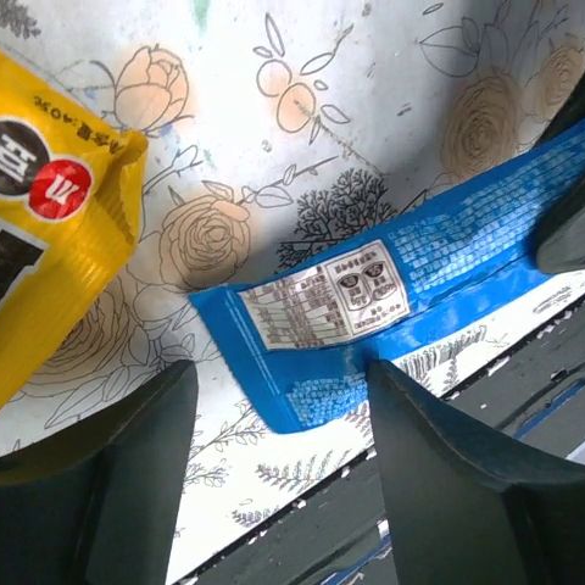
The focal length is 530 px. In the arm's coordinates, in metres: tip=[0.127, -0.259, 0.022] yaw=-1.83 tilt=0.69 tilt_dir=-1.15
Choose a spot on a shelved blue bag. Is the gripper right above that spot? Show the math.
Shelved blue bag: at (383, 295)
Spot straight below the gripper: (282, 364)
Gap right in the image ≈ 0.020 m
Gap up in the image ≈ 0.024 m
Image right, in the arm's axes = (cos(yaw), sin(yaw)) = (cos(-1.83), sin(-1.83)) = (-0.256, -0.967)
Image up, in the arm's axes = (-sin(yaw), cos(yaw)) = (0.967, -0.256)
Move = gap right × image right + gap up × image up = 0.020 × (-0.256, -0.967) + 0.024 × (0.967, -0.256) = (0.018, -0.025) m
New position = tip + move = (0.127, -0.259) + (0.018, -0.025) = (0.145, -0.284) m
Distance to move = √(0.018² + (-0.025)²) = 0.031 m
Lined up (within 0.02 m)? 0.031 ≥ 0.02, so no
